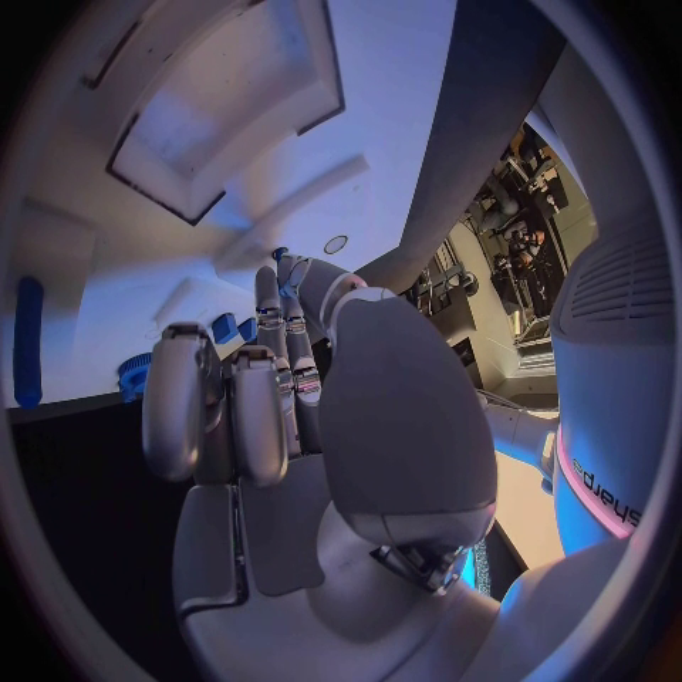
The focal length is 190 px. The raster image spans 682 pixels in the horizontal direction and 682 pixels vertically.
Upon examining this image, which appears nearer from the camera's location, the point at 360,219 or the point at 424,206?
the point at 360,219

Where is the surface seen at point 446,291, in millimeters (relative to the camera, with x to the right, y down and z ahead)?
(911, -315, 1395)

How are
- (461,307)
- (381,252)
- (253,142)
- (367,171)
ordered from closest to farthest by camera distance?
(253,142) → (367,171) → (381,252) → (461,307)

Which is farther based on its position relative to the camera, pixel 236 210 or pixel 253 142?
pixel 236 210

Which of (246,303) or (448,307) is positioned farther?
(448,307)

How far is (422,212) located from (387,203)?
0.080 metres

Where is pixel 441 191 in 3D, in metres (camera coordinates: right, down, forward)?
(0.114, -0.129, 0.165)

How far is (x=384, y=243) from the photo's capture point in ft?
0.722

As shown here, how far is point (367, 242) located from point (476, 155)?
14.0 cm

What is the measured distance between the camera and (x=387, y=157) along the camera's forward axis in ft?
0.324

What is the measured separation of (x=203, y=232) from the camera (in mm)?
83

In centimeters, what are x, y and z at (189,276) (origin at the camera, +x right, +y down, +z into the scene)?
(-9.6, -3.4, 10.2)

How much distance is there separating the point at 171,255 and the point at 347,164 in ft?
0.357

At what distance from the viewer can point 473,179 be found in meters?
0.162

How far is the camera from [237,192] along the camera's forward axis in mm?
76

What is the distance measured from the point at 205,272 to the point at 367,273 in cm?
24.1

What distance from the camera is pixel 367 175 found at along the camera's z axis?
10.0 cm

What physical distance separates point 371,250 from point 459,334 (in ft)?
4.882

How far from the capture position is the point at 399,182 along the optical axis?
128 mm

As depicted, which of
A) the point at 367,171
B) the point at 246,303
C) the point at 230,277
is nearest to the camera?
the point at 367,171

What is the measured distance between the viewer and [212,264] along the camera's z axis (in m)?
0.107

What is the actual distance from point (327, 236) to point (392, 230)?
98mm

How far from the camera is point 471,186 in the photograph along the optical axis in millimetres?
175
